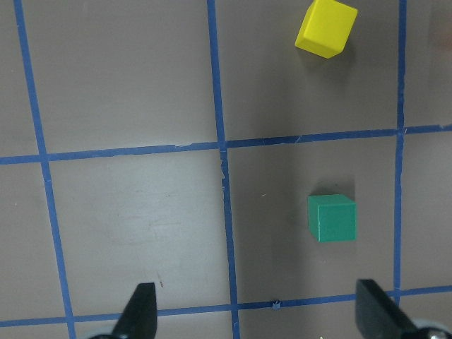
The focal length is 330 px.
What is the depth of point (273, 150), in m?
0.45
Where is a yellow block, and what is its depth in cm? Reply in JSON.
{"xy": [327, 25], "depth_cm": 37.3}
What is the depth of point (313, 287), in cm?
48.0
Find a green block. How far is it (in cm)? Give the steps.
Pixel: (332, 213)
Edges: (331, 195), (333, 241)
Size in the image = sqrt((333 - 331)**2 + (241 - 195)**2) = 46 px
Actual size ~ 6.1 cm
Depth = focal length * actual size / size in the image = 330 * 6.1 / 46 = 43.8 cm
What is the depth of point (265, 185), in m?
0.45
